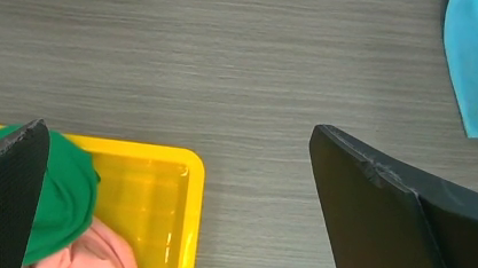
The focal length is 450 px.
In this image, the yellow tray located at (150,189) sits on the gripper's left.
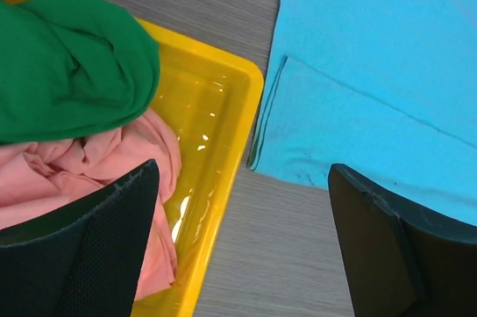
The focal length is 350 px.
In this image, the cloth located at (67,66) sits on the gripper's left.
